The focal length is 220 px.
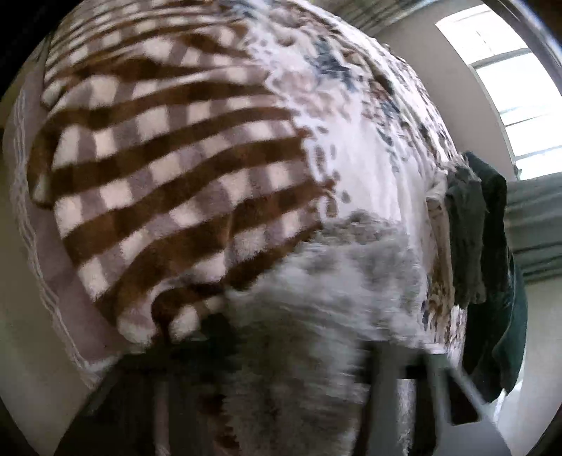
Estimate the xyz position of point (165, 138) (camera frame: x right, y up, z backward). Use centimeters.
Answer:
(-6.8, 5.7, -10.0)

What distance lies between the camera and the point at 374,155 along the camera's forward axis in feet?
0.804

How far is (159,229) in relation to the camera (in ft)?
0.310

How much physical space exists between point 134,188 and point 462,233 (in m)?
0.504

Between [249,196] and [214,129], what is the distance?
0.050m

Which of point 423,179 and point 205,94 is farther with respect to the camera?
point 423,179

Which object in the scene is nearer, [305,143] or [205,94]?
[205,94]

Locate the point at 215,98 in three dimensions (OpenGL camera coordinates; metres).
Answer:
(-0.048, 0.097, -0.121)

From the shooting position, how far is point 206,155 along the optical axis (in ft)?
0.374

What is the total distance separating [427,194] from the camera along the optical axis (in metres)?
0.364

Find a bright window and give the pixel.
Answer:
[509,87]

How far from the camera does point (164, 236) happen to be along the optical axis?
9.5 centimetres

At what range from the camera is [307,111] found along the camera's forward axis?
0.585ft

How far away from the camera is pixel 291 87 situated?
174 millimetres

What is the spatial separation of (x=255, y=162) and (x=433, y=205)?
38.8 cm

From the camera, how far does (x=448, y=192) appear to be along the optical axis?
12.40 inches

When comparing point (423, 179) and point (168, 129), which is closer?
point (168, 129)

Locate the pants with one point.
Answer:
(334, 280)

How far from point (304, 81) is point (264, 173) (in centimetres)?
14.7
